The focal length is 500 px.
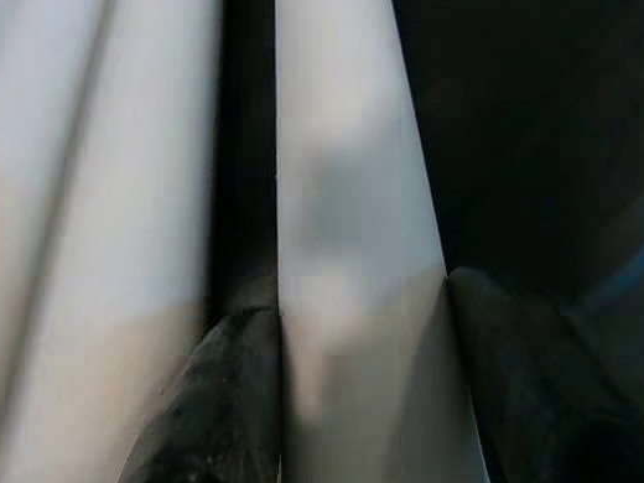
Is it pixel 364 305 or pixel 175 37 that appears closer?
pixel 364 305

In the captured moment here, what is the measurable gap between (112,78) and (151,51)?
0.01 meters

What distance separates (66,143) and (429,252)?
8.5 cm

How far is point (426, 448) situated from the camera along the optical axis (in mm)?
80

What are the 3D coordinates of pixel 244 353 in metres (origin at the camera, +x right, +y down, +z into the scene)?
(-0.012, 0.017, 0.077)

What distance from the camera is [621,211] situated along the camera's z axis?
11.5cm

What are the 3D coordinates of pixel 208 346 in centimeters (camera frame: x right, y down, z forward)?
(-1.8, 1.6, 7.8)

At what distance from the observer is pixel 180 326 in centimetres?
9.5

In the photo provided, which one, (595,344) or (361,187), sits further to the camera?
(361,187)

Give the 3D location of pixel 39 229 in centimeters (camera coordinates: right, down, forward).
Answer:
(-5.9, -0.2, 10.4)

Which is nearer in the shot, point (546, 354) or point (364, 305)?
point (546, 354)

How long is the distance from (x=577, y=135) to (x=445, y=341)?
0.07 m

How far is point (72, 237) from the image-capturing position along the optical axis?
0.10 meters

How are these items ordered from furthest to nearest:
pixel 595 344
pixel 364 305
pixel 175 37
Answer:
pixel 175 37, pixel 364 305, pixel 595 344

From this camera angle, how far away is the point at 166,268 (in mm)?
99

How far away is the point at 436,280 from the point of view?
0.323 ft

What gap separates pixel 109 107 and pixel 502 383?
10.3cm

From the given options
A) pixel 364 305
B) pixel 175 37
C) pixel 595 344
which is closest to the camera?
pixel 595 344

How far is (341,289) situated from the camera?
93 mm

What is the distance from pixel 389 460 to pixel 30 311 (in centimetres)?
7.3

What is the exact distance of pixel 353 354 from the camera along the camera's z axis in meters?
0.09

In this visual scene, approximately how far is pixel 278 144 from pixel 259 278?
0.101ft

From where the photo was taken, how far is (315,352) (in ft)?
0.29
